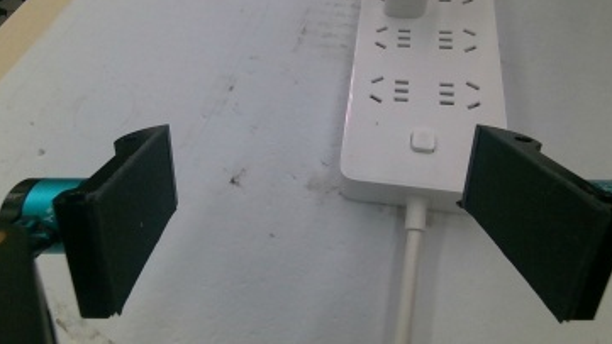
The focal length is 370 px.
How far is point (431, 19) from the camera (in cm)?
24.1
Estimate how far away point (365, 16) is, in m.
0.251
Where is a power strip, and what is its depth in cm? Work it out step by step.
Position in the image: (428, 88)
Opposite edges: (354, 62), (501, 78)
Size in pixels = sqrt((501 - 354)^2 + (78 - 62)^2) = 148 px
Real size ≈ 8.5 cm
Depth = focal length * real size / size in pixels = 370 * 8.5 / 148 = 21.2 cm
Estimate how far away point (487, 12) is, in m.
0.238
